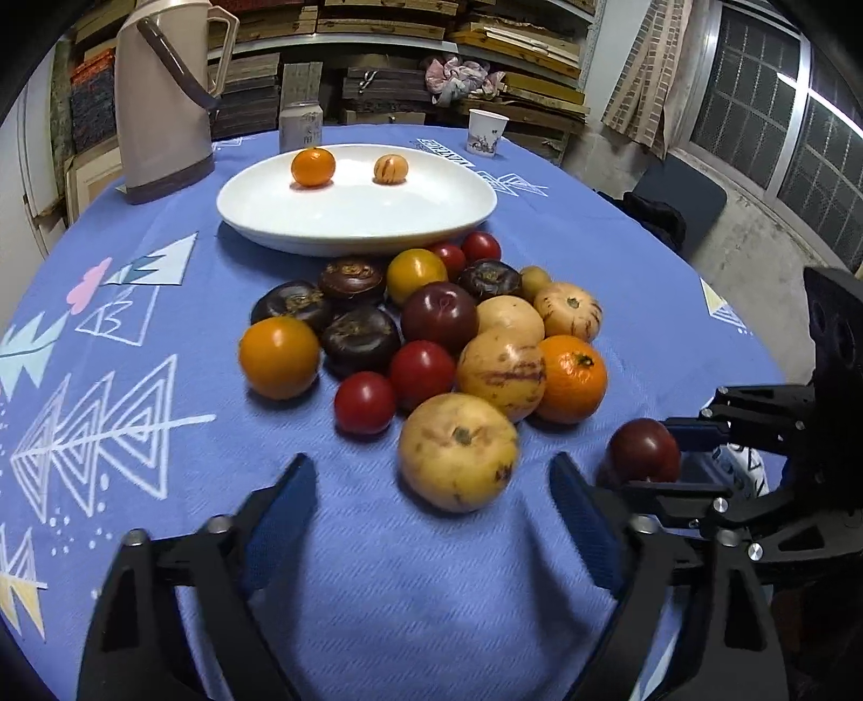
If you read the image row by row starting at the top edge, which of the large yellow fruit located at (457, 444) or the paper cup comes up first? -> the paper cup
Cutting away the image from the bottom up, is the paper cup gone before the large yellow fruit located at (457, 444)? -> no
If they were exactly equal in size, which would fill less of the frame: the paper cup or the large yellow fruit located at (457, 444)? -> the paper cup
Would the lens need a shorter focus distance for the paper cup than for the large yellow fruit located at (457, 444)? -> no
